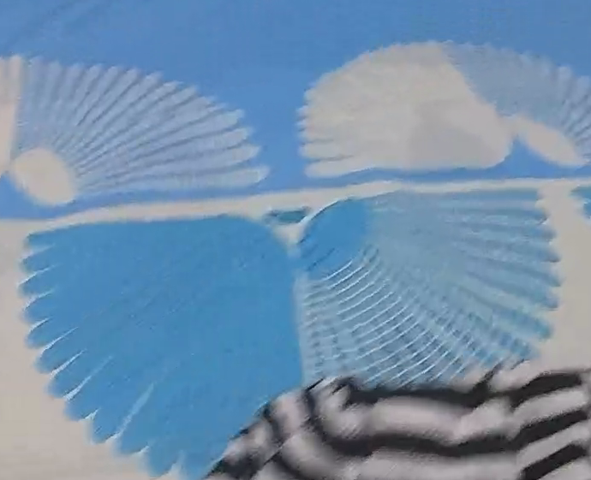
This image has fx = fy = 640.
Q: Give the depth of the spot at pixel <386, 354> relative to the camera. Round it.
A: 0.26 metres.
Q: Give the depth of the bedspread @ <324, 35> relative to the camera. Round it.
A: 0.44 metres.
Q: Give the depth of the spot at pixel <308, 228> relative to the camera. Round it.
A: 0.31 metres.
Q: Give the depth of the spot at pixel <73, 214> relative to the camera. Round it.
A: 0.31 metres.
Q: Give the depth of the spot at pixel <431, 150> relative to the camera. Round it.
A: 0.36 metres.
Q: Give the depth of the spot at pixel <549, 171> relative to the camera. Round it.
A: 0.35 metres.
